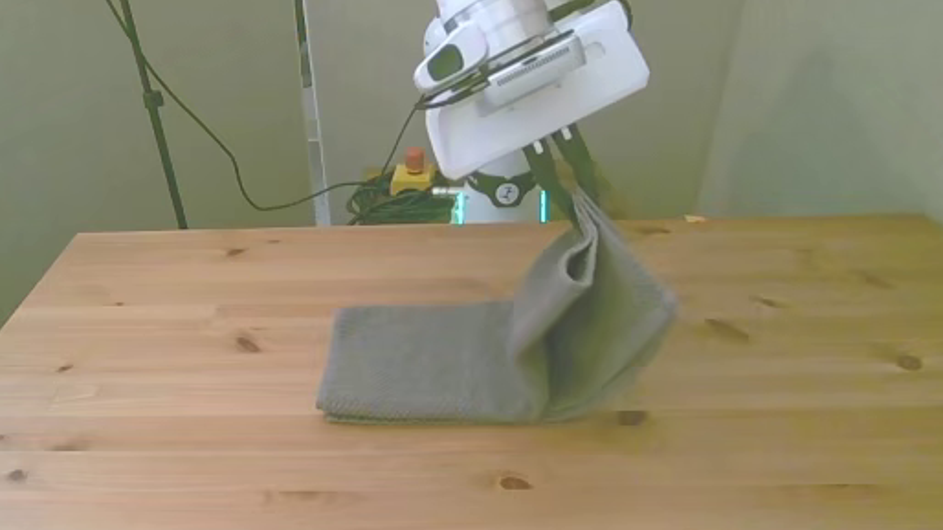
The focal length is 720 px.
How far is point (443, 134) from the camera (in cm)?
63.2
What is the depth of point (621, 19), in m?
0.614
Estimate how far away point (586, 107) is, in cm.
62.8
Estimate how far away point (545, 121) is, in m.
0.631
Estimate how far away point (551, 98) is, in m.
0.627
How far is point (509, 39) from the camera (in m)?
0.594
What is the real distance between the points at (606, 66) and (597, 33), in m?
0.029
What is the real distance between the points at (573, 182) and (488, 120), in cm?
9.5
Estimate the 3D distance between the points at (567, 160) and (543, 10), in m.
0.129
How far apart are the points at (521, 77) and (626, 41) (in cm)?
9.2
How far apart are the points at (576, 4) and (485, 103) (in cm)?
11.5
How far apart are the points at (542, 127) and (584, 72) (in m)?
0.058
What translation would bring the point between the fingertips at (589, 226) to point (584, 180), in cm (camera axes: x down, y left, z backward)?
-4.0, 1.0, 1.9
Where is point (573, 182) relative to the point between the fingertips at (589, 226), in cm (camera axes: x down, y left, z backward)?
-3.8, 1.9, 1.7
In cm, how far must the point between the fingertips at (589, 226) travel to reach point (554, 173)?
6.2
